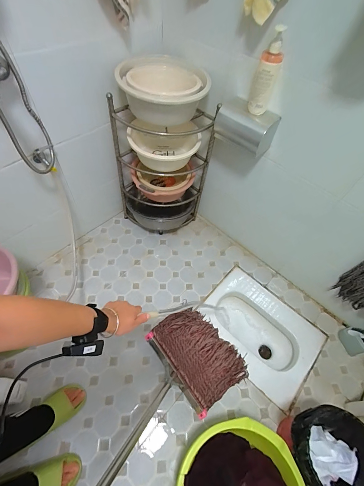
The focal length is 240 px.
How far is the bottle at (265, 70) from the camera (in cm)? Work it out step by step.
Edge pixels: (283, 24), (252, 115)
Real size ≈ 30.6 cm
Apparent size = √((283 - 252)² + (115 - 24)²) = 96 px
Distance = focal length × real size / apparent size = 240 × 30.6 / 96 = 76.5 cm
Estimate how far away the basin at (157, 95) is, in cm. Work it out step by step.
Edge pixels: (115, 80), (211, 80)
Real size ≈ 36.6 cm
Apparent size = 211 - 115 = 96 px
Distance = focal length × real size / apparent size = 240 × 36.6 / 96 = 91.5 cm
